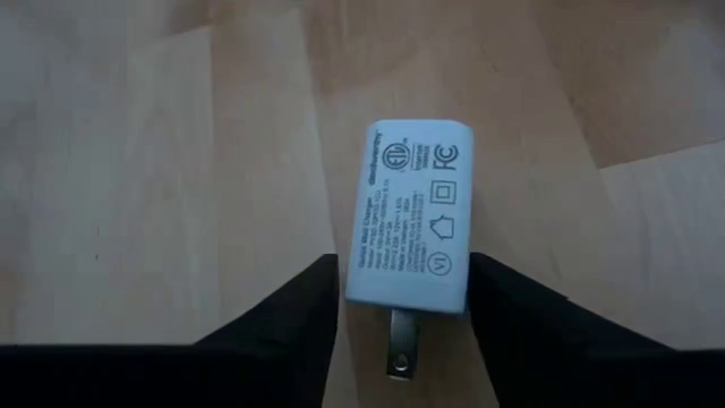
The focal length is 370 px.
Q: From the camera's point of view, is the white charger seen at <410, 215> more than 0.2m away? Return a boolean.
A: false
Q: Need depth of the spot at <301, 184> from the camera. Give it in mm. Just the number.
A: 128
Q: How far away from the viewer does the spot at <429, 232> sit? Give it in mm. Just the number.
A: 79
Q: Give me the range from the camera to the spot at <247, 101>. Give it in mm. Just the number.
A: 146
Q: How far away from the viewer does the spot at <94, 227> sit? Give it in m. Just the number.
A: 0.142
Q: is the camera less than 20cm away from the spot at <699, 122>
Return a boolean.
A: true
